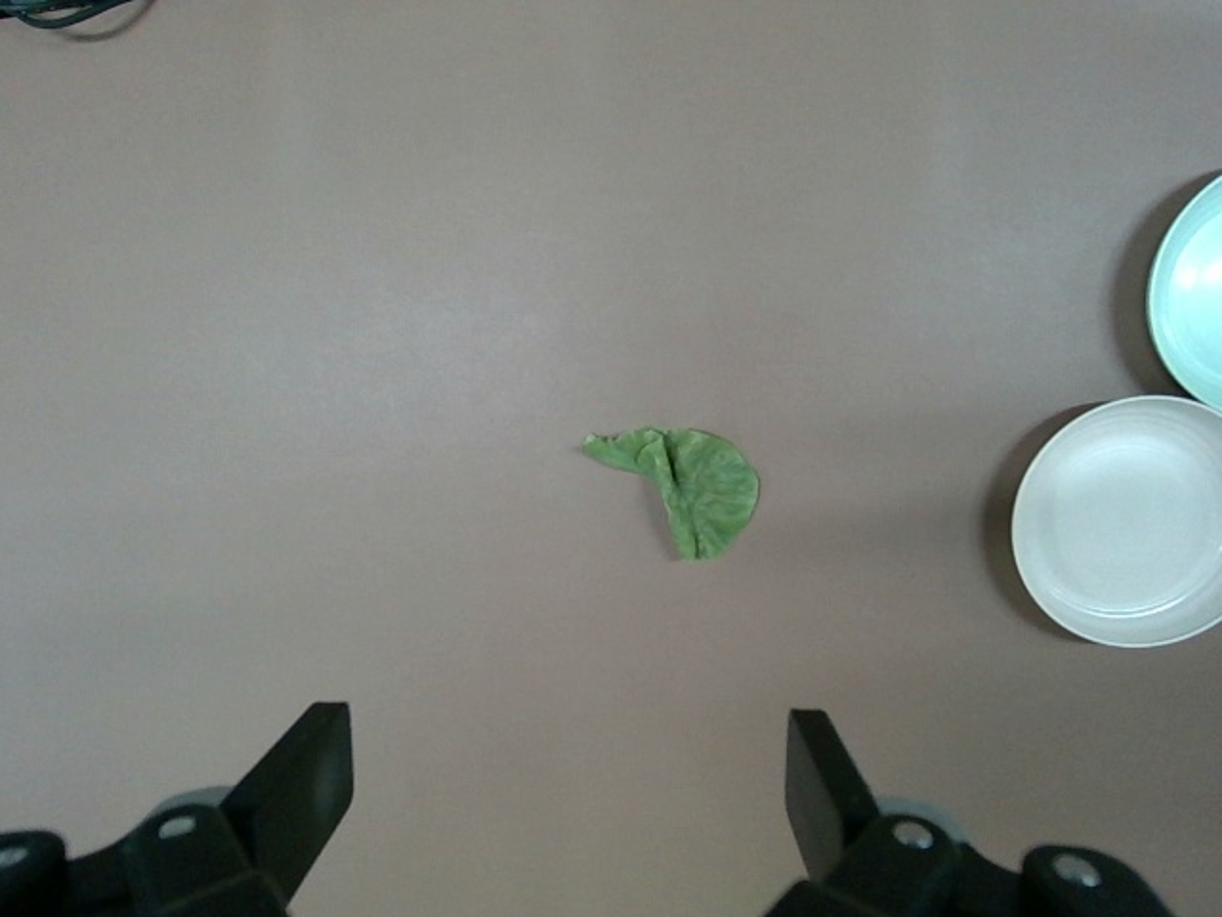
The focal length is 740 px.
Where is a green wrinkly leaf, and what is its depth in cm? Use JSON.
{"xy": [707, 482], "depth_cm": 60.7}
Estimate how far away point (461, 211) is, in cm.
59.7
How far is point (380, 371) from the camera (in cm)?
61.8
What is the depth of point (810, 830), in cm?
13.2
